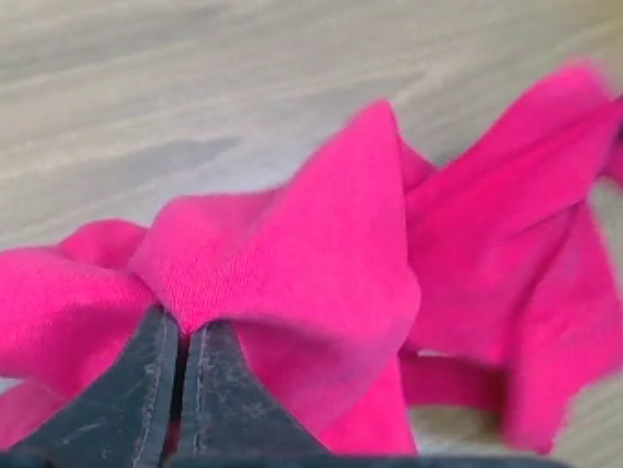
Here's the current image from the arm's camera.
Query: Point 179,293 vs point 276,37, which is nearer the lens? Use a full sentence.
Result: In the comparison between point 179,293 and point 276,37, the closer to the camera is point 179,293.
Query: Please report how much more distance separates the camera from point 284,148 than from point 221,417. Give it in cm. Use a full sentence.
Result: In this image, point 284,148 is behind point 221,417 by roughly 32.7 cm.
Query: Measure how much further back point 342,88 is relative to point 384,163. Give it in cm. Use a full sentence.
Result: How much farther point 342,88 is than point 384,163 from the camera: 25.3 cm.
